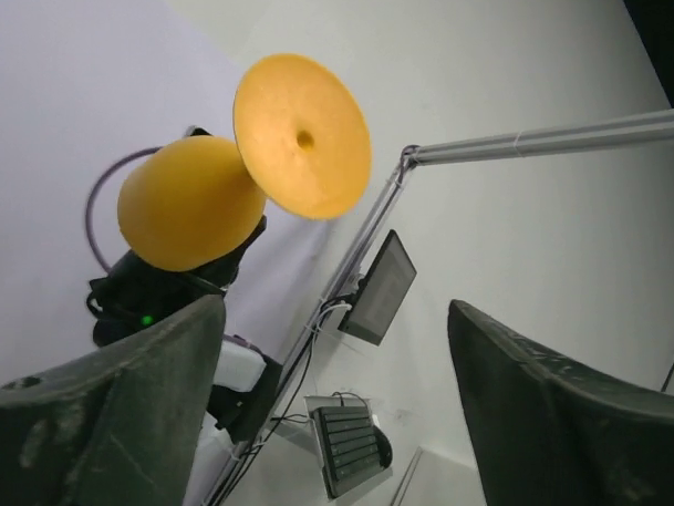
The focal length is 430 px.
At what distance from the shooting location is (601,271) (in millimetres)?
1655

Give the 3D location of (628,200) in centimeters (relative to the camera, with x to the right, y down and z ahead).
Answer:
(116.4, -20.8, 170.7)

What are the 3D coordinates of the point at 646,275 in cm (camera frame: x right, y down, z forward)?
(135.3, 9.7, 186.2)

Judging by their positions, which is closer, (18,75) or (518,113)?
(18,75)

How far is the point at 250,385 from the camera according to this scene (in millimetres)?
604

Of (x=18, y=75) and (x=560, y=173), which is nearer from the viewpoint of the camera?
(x=18, y=75)

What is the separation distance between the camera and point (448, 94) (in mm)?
1133

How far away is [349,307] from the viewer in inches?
29.39

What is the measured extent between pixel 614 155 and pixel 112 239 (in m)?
1.721

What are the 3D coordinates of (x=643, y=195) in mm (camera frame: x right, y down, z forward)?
(1271, -238, 1768)

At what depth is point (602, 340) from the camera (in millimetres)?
1724

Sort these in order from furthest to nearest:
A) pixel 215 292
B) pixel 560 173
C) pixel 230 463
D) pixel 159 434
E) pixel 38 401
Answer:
pixel 560 173 → pixel 230 463 → pixel 215 292 → pixel 159 434 → pixel 38 401

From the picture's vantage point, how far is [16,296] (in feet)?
2.262

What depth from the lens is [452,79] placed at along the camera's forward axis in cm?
113.4

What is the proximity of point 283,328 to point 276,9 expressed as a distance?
2.185 feet

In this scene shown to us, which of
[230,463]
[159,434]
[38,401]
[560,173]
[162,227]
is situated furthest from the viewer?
[560,173]

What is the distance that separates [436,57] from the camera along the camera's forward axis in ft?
3.607

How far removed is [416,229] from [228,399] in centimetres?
70.1

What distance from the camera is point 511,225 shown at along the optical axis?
1347mm

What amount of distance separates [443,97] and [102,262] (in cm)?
88.8

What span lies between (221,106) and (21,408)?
82.6 centimetres

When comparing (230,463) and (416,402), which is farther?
(416,402)

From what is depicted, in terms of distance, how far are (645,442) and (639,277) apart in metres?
2.169
